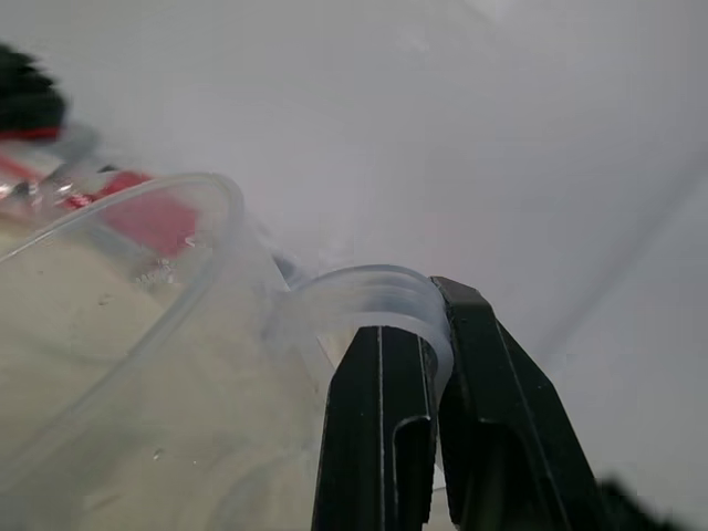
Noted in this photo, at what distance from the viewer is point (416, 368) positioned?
2.59 inches

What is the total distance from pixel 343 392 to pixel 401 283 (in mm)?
25

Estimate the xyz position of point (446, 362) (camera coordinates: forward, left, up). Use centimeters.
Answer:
(7.0, -1.5, -1.6)

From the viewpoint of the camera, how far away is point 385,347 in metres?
0.07

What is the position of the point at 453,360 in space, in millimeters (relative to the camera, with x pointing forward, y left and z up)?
(70, -16, -15)

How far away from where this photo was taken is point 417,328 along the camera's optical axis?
0.237ft

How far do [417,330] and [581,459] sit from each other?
0.03 meters

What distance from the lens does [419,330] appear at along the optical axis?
7.2 centimetres

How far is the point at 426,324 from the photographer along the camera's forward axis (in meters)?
0.07

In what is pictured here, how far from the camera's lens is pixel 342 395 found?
6.3 cm

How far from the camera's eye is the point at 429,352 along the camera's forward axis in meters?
0.07

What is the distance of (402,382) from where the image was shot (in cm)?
6.4

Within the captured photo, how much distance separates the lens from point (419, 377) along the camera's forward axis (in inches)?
2.54

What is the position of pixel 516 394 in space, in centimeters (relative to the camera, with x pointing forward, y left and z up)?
(6.3, -2.4, -1.9)
